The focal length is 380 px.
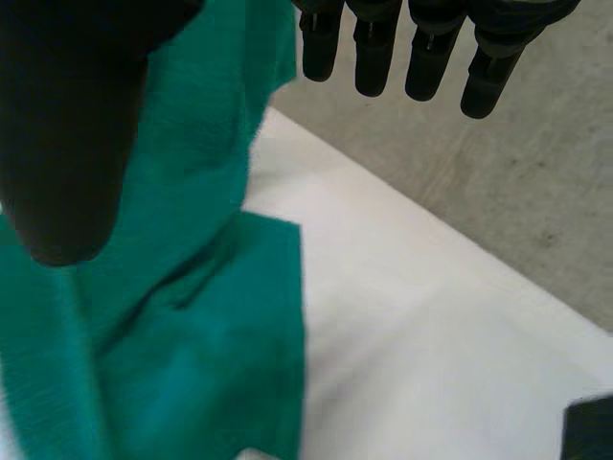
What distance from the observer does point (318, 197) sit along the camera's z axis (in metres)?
0.618

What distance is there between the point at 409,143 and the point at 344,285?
410 mm

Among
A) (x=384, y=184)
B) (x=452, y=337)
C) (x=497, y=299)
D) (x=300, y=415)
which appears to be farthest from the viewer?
(x=384, y=184)

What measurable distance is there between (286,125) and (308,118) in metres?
0.059

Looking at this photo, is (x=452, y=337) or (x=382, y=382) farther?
(x=452, y=337)

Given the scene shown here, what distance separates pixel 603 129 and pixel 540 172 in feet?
0.319

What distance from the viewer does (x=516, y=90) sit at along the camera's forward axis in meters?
0.600

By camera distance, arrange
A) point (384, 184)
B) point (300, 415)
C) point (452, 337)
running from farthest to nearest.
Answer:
point (384, 184) > point (452, 337) > point (300, 415)

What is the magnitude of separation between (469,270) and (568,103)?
0.291 metres

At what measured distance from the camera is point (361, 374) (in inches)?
13.12

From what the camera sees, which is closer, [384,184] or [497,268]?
[497,268]

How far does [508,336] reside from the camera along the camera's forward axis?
1.511 feet

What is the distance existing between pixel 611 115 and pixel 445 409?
493 mm

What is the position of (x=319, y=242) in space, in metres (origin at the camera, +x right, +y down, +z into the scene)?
(0.021, 0.021, 0.496)

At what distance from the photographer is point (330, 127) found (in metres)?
0.844

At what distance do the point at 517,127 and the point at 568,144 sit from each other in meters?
0.077

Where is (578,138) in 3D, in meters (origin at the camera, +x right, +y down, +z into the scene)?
(0.414, -0.133, 0.563)

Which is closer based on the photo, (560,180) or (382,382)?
(382,382)

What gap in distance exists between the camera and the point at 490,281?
0.573m

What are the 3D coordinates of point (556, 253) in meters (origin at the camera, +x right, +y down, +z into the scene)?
(0.413, 0.043, 0.608)

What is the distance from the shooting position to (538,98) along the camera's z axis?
0.583m

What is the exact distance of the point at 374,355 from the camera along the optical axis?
0.357 m

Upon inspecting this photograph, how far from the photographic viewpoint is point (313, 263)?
453 mm
